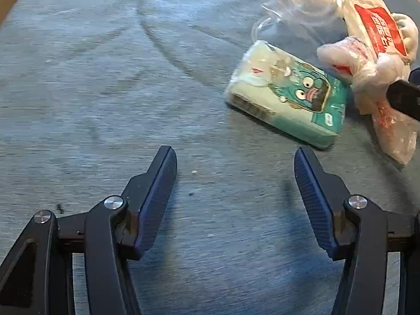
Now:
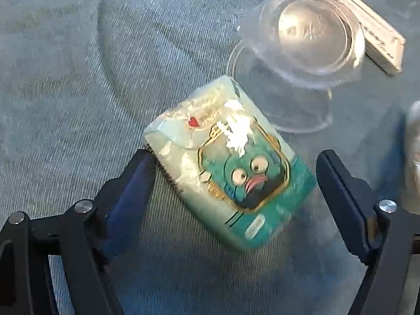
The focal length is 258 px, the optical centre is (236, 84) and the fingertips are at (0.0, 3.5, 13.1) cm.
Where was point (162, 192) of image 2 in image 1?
[251, 126]
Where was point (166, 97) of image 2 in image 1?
[226, 66]
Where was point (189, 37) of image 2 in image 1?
[220, 30]
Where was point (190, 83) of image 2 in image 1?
[237, 55]
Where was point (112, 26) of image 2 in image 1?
[161, 34]
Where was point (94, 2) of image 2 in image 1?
[136, 23]
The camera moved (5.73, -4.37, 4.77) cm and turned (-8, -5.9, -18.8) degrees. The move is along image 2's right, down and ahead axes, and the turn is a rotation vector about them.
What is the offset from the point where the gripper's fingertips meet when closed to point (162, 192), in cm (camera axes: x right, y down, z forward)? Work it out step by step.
Same point in image 1: (251, 126)
Lens distortion: large, but it has little effect on this depth
Without the rotation = (251, 126) rotated by (8, 5.9, 18.8) degrees = (269, 97)
Disparity in x = 269 - 162 = 107 px
Pixels from centre = 269 - 236 = 33 px
Depth = (focal length * move right - pixels from centre * move ahead) / disparity = (258 * 5.73 - 33 * 4.77) / 107 = (1478.34 - 157.41) / 107 = 1320.93 / 107 = 12.3 cm
Right of the camera ≈ -3.9 cm
Down from the camera ≈ 5.6 cm
Offset = (right, down, depth) - fingertips = (-3.9, 5.6, 12.3) - (0.0, 3.5, 13.1) = (-3.9, 2.1, -0.8) cm
Between the fingers? no
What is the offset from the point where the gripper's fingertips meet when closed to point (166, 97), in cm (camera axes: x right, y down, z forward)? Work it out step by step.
Same point in image 1: (226, 66)
Lens distortion: small
Without the rotation = (226, 66) rotated by (8, 5.9, 18.8) degrees = (265, 32)
Disparity in x = 265 - 166 = 99 px
Pixels from centre = 265 - 236 = 29 px
Depth = (focal length * move right - pixels from centre * move ahead) / disparity = (258 * 5.73 - 29 * 4.77) / 99 = (1478.34 - 138.33) / 99 = 1340.01 / 99 = 13.5 cm
Right of the camera = (x - centre x) * depth / focal length = (166 - 236) * 13.5 / 258 = -3.7 cm
Down from the camera = (y - centre y) * depth / focal length = (97 - 84) * 13.5 / 258 = 0.7 cm
Offset = (right, down, depth) - fingertips = (-3.7, 0.7, 13.5) - (0.0, 3.5, 13.1) = (-3.7, -2.8, 0.4) cm
Between the fingers? no
